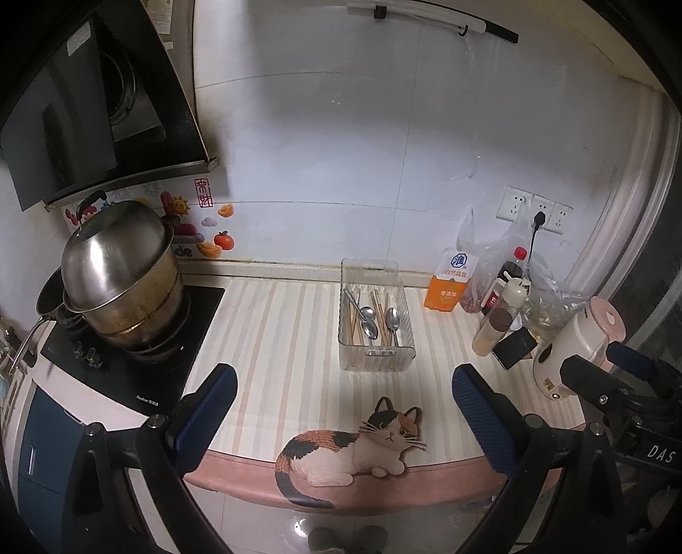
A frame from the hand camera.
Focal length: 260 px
Distance between the orange salt bag at [448, 281] and the point at [235, 305] please
[m] A rough figure will do.

approx. 0.54 m

Quick one: the orange salt bag at [448, 281] nearer the lens than the steel pot at [119, 277]? Write 1 for yes and 0 for no.

0

camera to the cat-shaped mat at [354, 448] distance pls
[m] A rough figure will do.

approx. 0.41 m

I'd like the distance from the camera to the point at [160, 183]. [m] A rough figure will do.

approx. 0.51 m

